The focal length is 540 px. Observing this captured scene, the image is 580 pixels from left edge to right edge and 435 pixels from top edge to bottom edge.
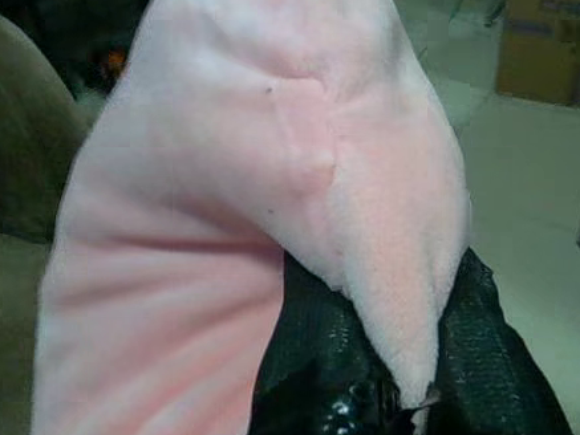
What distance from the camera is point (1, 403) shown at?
0.552 meters

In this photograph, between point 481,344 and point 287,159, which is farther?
point 287,159

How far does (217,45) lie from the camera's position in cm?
10.6

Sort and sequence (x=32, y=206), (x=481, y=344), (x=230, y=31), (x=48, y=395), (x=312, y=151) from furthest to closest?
(x=32, y=206) > (x=48, y=395) > (x=230, y=31) > (x=312, y=151) > (x=481, y=344)

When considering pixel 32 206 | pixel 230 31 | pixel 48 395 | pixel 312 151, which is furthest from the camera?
pixel 32 206

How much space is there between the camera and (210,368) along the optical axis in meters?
0.109

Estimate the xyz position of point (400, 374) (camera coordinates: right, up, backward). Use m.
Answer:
(0.012, -0.017, -0.059)

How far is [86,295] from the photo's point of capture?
5.18 inches

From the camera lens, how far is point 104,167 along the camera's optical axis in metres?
0.128

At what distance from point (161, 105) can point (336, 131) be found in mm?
45

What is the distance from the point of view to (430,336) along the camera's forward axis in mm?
61

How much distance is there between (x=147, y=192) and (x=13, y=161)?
65.5 centimetres

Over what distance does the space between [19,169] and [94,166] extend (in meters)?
0.634

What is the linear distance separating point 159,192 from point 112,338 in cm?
3.6

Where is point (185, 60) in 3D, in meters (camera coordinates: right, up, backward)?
(-0.021, 0.032, -0.109)

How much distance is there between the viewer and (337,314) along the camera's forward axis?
0.065m

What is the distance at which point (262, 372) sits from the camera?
63mm

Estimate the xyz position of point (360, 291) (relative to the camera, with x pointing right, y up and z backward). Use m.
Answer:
(0.008, -0.009, -0.063)

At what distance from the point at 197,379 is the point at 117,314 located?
2.8cm

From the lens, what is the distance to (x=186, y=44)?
11.1 cm

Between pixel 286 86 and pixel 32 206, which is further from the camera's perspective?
pixel 32 206

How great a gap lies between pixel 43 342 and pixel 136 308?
0.107 ft
